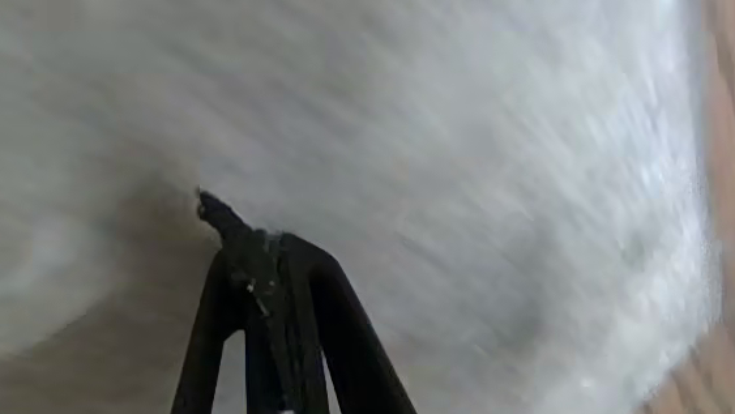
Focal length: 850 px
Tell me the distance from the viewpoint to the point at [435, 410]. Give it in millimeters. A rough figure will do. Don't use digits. Two hundred five millimetres
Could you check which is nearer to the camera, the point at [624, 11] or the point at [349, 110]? The point at [349, 110]
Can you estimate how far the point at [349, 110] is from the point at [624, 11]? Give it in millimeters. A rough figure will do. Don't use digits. Fifty-nine millimetres
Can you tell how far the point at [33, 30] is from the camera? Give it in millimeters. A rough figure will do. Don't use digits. One hundred sixteen millimetres
